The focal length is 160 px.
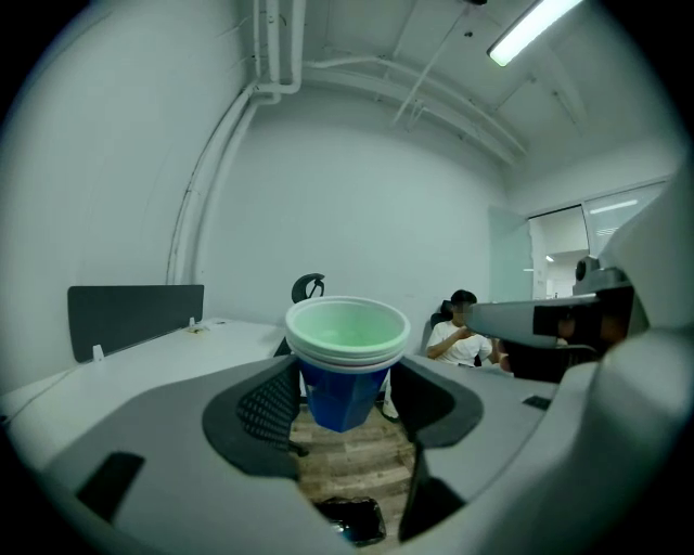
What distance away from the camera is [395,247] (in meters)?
1.424

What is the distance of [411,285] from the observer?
1.452 metres

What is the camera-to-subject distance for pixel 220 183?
92.4cm

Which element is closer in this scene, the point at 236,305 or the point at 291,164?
the point at 236,305

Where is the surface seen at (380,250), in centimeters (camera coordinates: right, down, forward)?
(29.2, -23.6, 139.2)

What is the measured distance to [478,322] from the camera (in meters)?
0.112

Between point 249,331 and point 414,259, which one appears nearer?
point 249,331

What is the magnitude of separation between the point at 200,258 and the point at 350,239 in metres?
1.112

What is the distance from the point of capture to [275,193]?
1159 mm

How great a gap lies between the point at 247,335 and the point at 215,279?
53.0 cm

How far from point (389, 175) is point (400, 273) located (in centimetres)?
97.8

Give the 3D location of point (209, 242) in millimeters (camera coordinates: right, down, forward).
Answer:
(-966, -256, 958)

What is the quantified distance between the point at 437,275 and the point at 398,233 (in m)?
0.582

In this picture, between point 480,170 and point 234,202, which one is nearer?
point 234,202

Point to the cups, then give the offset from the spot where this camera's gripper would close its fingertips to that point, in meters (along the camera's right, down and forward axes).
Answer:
(345, 364), offset (-0.008, -0.016, -0.045)

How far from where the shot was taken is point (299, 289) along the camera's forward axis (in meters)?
0.704

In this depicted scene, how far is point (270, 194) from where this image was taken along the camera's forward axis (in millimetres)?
1146

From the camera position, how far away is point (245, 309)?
1.090m
